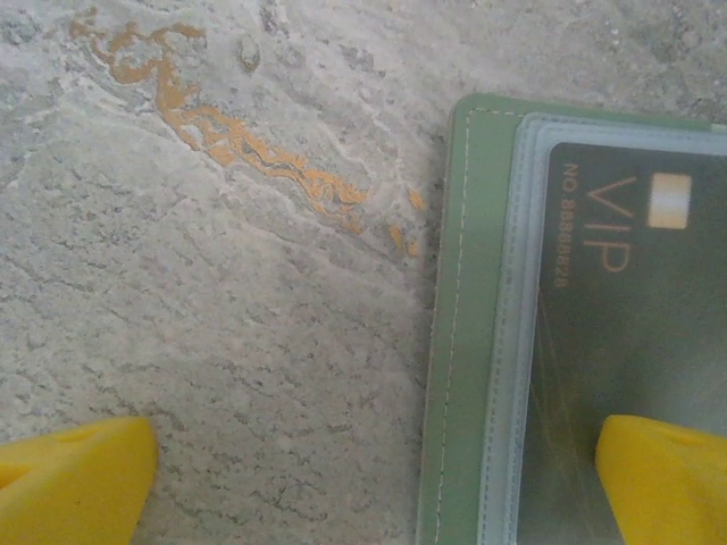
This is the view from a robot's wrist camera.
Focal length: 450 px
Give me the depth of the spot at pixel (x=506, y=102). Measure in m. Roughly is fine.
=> I'd say 0.09 meters.
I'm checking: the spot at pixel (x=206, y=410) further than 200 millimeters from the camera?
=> No
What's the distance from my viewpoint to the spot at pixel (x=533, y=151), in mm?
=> Maybe 89 millimeters.
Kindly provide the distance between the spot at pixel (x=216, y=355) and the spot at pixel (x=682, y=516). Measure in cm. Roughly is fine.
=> I'd say 9 centimeters.
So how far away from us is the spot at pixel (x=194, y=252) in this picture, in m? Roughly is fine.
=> Estimated at 0.10 meters.
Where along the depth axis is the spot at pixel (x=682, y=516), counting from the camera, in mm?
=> Roughly 69 millimeters.
